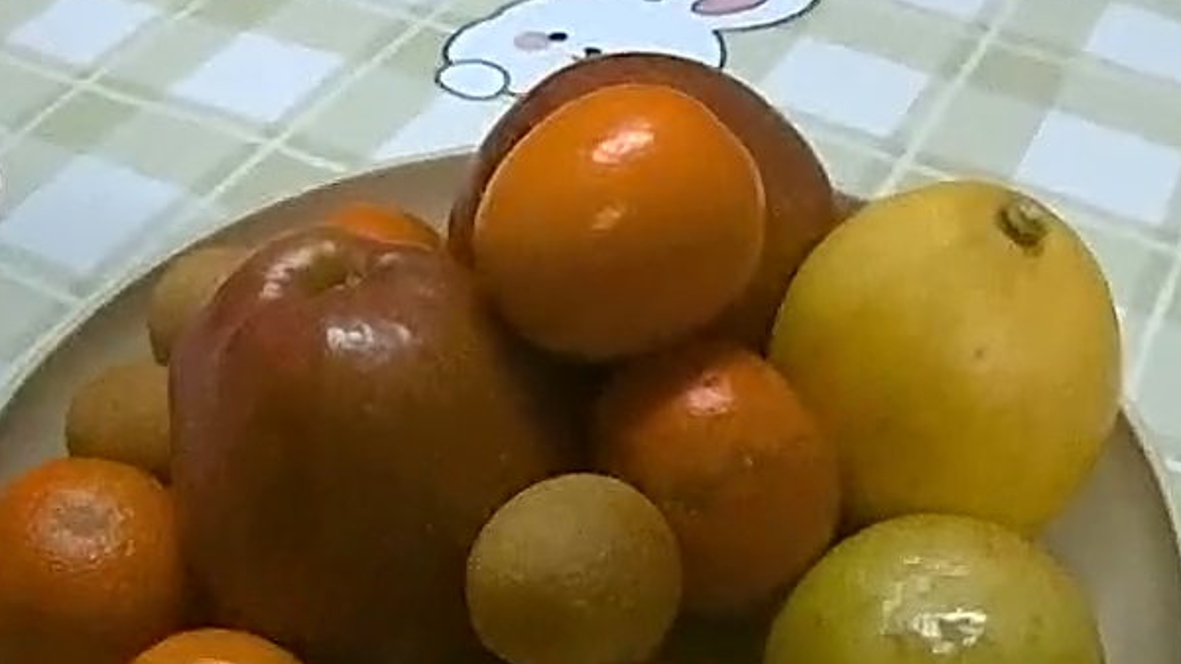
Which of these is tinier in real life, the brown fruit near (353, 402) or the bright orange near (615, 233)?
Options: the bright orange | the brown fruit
the bright orange
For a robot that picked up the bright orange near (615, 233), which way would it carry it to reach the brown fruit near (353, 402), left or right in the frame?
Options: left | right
left
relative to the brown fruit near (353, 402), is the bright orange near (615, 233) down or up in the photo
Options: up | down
up
